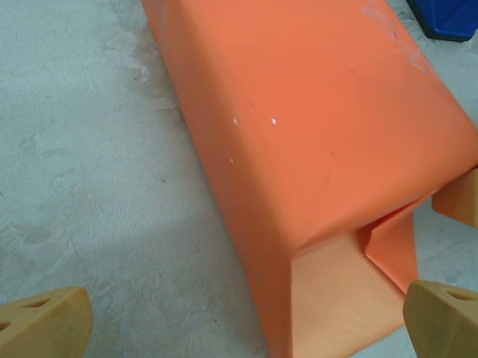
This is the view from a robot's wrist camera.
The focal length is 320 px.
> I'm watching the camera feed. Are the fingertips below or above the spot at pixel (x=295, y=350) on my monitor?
above
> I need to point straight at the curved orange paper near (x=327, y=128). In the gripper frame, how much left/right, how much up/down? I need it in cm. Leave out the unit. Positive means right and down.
(+4.0, -2.9)
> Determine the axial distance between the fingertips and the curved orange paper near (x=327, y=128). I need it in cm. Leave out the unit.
7.9
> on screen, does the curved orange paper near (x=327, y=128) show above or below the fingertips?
above
